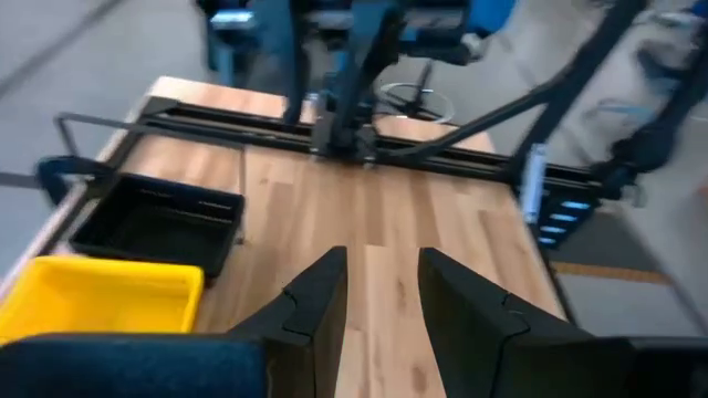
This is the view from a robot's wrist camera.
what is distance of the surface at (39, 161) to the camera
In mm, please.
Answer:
It's 512 millimetres away.
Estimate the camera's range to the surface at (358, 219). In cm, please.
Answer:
61.1 centimetres, roughly.
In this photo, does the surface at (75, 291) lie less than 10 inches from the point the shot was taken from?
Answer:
nope
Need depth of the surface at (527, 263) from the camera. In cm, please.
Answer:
About 62.2 centimetres from the camera.
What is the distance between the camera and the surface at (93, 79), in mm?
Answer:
Maybe 2083 millimetres.
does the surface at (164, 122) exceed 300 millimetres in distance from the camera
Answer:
yep
